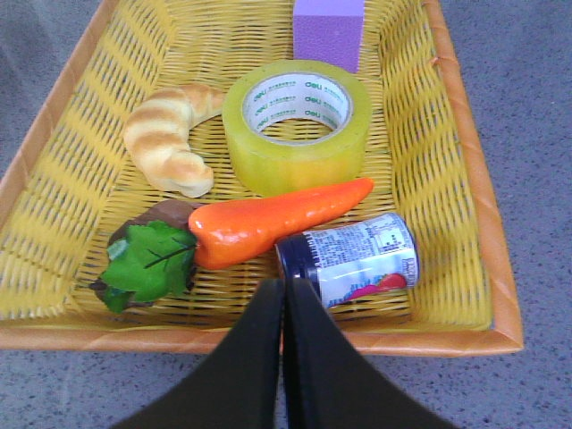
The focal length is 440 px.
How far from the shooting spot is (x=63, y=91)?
1.013 feet

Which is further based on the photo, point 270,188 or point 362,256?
point 270,188

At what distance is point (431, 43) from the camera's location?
356 millimetres

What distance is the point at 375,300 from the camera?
0.279 m

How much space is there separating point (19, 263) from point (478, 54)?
1.412 ft

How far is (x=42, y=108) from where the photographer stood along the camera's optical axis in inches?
11.50

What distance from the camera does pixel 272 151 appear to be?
0.299 meters

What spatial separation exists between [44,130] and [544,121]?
0.397 metres

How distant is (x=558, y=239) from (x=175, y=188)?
281mm

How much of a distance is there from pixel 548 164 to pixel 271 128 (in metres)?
0.229

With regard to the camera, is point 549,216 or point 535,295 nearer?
point 535,295

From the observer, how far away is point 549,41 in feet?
1.474

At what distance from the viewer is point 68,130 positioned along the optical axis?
1.001ft

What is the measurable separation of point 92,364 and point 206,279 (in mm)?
84

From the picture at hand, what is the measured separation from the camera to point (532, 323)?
0.938 ft

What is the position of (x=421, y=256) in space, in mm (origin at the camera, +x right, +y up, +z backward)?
(90, -34, -286)

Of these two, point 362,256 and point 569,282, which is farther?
point 569,282

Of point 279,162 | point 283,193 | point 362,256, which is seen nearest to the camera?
point 362,256

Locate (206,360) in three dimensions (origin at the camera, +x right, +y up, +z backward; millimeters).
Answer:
(-13, -27, -75)

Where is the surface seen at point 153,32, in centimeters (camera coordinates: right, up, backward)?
(-12.3, 16.3, -42.1)

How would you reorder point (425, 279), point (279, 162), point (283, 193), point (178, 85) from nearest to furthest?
point (425, 279)
point (279, 162)
point (283, 193)
point (178, 85)

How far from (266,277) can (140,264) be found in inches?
3.60

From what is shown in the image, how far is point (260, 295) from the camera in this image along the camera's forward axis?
0.101 metres
